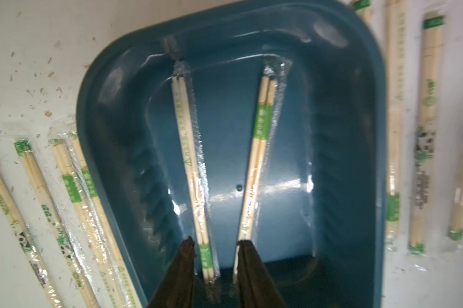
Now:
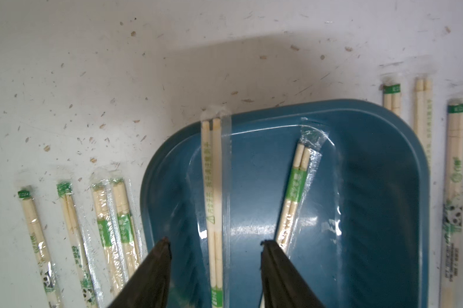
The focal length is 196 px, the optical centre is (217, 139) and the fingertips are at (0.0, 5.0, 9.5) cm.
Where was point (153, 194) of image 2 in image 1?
[96, 129]
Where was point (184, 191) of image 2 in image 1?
[145, 137]
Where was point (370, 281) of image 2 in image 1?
[339, 212]
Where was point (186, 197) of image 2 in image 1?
[149, 144]
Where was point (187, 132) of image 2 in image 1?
[125, 43]
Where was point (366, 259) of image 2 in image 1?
[336, 192]
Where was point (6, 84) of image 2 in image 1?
out of view
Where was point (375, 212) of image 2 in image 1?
[341, 139]
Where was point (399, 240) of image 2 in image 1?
[364, 162]
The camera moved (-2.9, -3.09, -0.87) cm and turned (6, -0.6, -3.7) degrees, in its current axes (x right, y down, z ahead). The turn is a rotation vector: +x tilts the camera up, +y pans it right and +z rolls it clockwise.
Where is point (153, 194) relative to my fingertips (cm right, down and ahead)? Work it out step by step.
In image 1: (96, 129)
Lens distortion: small
Corrected for the turn = (96, 129) rotated by (-6, 0.6, 3.7) degrees = (99, 142)
Disparity in x = 99 - 153 = -54 px
Pixels from centre = 99 - 217 = -118 px
Depth = (focal length · move right - pixels from centre · move ahead) / disparity = (196 · (-2.9) - (-118) · (-0.87)) / (-54) = (-568.4 - 102.66) / (-54) = -671.06 / (-54) = 12.4 cm
Right of the camera ≈ -4.0 cm
Down from the camera ≈ 3.3 cm
Offset = (right, down, depth) - fingertips = (-4.0, 3.3, 12.4) - (0.0, 5.0, 9.5) = (-4.0, -1.7, 2.9) cm
If I closed now, would that point be between the fingertips? no
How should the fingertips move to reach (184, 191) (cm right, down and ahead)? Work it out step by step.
In image 1: (145, 137)
Lens distortion: small, but non-square pixels can throw off triangulation
Depth ≈ 17.2 cm
Right of the camera ≈ -2.9 cm
Down from the camera ≈ 4.3 cm
Offset = (right, down, depth) - fingertips = (-2.9, 4.3, 17.2) - (0.0, 5.0, 9.5) = (-2.9, -0.7, 7.7) cm
If I closed now, would that point be between the fingertips? no
